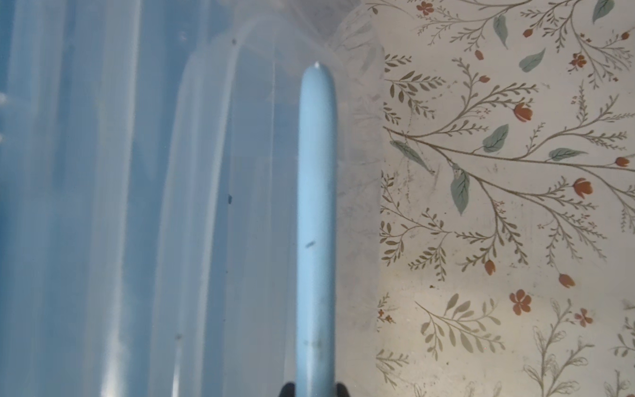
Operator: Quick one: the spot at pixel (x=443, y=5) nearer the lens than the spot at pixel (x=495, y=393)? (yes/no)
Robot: No.
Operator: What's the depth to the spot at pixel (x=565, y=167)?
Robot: 0.264 meters.
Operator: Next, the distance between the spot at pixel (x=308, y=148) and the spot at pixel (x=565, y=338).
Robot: 0.262 meters.
